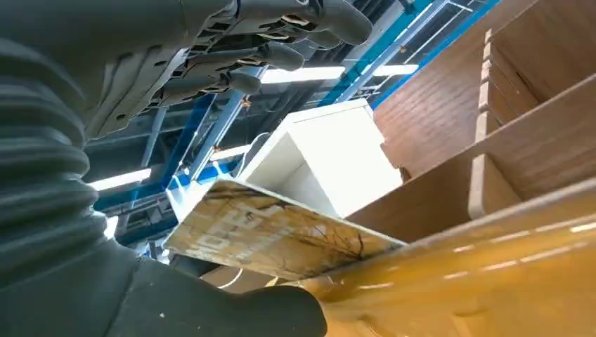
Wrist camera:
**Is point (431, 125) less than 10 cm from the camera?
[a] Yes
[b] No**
[b]

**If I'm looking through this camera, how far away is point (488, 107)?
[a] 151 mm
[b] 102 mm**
[b]

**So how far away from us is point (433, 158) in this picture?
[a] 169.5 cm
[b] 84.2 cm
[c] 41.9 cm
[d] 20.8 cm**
[d]

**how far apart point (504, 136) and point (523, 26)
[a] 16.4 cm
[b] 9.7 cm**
[b]

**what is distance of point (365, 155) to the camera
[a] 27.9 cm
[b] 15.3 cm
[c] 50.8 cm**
[c]

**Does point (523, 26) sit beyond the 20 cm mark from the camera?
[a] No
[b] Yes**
[a]

